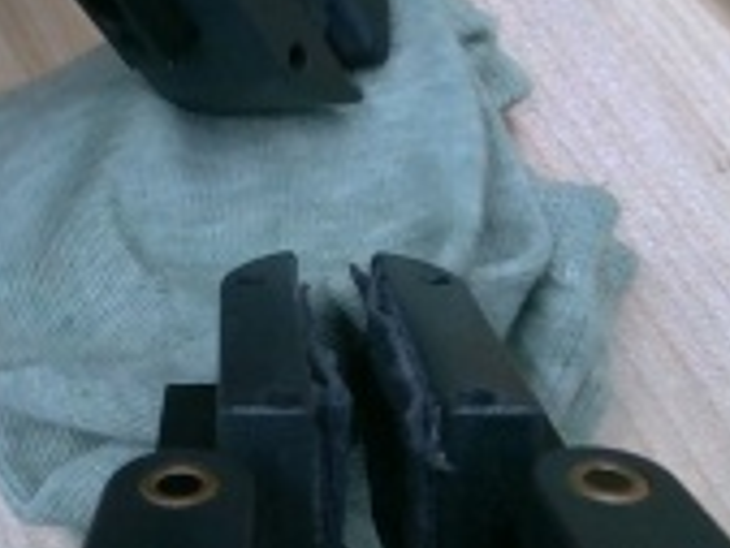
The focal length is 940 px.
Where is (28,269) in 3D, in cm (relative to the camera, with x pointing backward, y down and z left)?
(-11.4, -0.1, 4.3)

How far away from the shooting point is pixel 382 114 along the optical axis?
0.110m

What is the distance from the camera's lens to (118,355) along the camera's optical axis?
0.107m

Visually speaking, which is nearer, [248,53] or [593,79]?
[248,53]

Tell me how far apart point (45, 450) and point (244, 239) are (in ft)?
0.121

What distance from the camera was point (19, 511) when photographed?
11.9 centimetres

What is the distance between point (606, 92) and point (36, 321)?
86mm

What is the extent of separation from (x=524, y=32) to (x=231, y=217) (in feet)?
0.202

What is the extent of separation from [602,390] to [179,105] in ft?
0.216

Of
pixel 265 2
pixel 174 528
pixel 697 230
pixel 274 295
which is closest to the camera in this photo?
pixel 174 528

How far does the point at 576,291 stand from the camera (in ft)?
0.354

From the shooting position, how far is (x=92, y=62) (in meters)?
0.137

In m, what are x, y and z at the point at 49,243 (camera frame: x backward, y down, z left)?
(-0.113, -0.004, 0.039)

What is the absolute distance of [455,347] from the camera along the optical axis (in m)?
0.071

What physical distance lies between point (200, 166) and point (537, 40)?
0.195 feet

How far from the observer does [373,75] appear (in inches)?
4.49

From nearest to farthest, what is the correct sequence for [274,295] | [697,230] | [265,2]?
[274,295]
[265,2]
[697,230]

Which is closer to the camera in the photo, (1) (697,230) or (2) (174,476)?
(2) (174,476)

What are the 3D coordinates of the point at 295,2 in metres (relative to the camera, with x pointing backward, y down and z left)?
(-0.114, -0.033, 0.009)

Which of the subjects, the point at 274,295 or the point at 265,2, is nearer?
the point at 274,295

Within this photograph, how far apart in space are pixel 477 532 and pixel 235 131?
6.4 centimetres

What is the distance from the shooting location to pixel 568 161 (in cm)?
13.7

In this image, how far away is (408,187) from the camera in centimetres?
10.5
